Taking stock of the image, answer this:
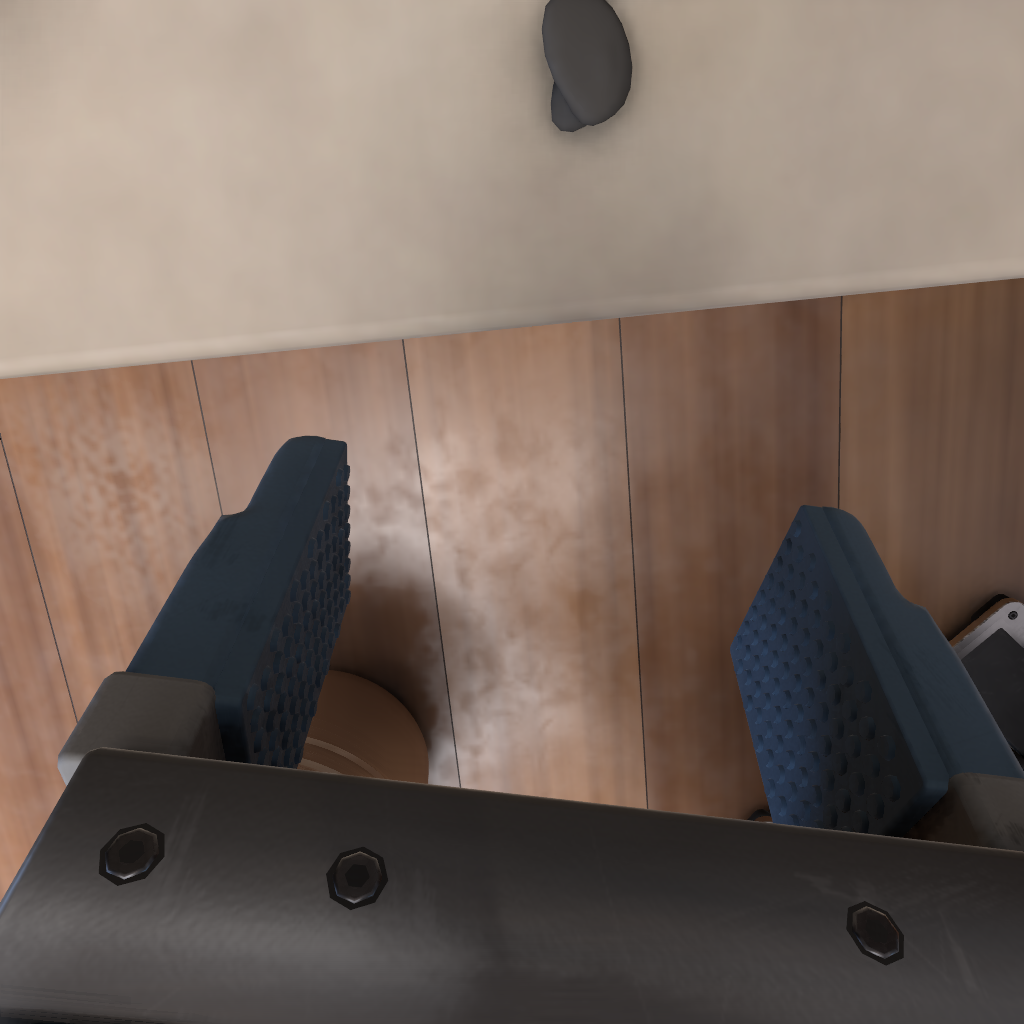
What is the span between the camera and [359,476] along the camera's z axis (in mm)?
660

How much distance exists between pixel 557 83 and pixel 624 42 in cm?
2.2

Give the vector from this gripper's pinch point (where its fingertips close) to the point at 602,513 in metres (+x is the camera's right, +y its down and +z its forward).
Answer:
(0.075, -0.006, 0.534)

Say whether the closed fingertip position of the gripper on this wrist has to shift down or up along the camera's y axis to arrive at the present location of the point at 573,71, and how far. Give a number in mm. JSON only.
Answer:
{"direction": "up", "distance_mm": 122}

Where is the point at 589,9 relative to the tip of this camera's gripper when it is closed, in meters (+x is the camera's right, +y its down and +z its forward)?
(0.012, -0.138, 0.055)

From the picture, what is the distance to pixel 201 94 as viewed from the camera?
20.5cm

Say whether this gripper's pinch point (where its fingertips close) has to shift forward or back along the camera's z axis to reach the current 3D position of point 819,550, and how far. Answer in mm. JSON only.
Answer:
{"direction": "back", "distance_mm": 18}

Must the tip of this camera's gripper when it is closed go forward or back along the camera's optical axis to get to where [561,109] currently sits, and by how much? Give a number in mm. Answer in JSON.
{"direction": "forward", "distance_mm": 66}

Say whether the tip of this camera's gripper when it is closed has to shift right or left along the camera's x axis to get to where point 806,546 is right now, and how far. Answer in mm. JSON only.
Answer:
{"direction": "right", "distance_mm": 40}

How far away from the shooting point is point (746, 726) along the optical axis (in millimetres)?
715

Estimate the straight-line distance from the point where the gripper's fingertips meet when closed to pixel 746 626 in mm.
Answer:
39

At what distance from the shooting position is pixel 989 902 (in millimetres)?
63

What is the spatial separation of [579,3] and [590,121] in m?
0.028

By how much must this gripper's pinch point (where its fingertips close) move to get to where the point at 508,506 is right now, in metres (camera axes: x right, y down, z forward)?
(-0.012, -0.013, 0.534)

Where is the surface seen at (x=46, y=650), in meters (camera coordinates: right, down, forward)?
(-0.461, 0.137, 0.709)

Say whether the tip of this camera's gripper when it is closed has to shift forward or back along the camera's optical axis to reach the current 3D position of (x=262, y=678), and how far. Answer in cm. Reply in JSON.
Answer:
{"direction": "back", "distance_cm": 4.7}

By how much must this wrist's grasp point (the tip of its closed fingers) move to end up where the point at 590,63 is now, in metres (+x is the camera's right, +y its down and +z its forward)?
(0.012, -0.125, 0.056)

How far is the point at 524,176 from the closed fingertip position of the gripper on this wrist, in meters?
0.131

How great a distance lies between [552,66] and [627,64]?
0.021m

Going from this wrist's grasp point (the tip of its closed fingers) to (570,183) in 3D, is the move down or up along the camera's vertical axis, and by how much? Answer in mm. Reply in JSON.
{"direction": "up", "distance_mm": 103}
